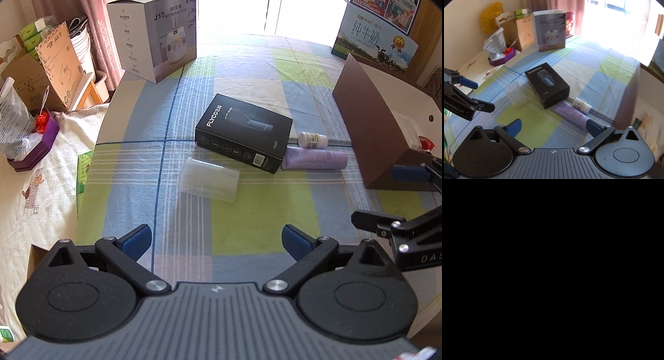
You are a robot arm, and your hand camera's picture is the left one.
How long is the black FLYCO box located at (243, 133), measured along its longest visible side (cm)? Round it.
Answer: It's 12 cm long.
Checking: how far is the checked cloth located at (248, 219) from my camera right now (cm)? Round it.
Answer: 26 cm, roughly.
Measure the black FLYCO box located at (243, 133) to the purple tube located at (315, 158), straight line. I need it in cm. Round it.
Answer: That's roughly 12 cm.
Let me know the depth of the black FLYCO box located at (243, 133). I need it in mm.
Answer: Close to 271 mm.
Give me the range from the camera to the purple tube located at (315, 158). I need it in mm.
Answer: Estimated at 289 mm.
